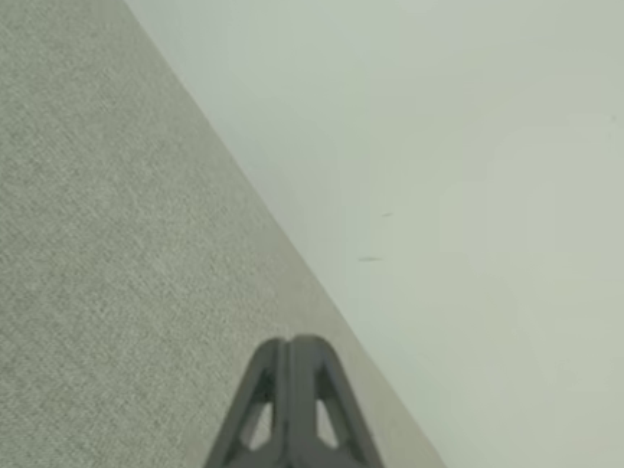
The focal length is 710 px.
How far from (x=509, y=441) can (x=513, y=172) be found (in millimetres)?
306

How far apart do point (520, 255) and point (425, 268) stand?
0.088 metres

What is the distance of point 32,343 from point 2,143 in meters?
0.088

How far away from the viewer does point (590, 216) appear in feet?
2.139

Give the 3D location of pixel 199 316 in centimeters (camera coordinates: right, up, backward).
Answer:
(-5.5, -4.1, -34.2)

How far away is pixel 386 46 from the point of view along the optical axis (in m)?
0.595

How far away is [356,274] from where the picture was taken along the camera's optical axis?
2.208ft

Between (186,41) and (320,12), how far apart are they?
11.0cm

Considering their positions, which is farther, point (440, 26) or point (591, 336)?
point (591, 336)

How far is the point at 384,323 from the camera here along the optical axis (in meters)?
0.693

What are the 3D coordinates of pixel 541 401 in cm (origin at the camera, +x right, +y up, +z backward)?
(24.3, -17.7, -73.2)

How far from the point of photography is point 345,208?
64.6 cm

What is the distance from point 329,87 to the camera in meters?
0.607

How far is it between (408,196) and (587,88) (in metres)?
0.169

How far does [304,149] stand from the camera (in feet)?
2.055

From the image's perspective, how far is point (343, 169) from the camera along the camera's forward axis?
0.633 meters

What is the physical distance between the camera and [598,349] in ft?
2.318

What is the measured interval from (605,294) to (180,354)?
0.504 meters

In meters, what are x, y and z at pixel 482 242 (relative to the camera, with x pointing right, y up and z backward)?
(0.157, -0.009, -0.661)
